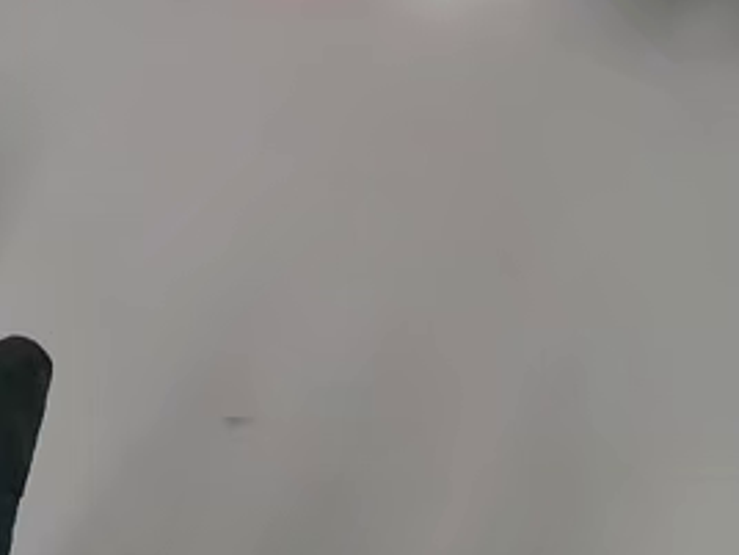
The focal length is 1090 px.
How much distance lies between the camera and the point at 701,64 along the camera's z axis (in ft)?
1.100

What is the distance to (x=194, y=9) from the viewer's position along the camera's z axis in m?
0.325

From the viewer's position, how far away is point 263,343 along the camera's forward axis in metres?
0.245

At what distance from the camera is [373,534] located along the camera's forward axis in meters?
0.216

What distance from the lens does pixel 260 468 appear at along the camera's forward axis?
223 mm

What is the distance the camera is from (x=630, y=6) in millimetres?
351

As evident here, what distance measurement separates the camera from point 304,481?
0.730 ft
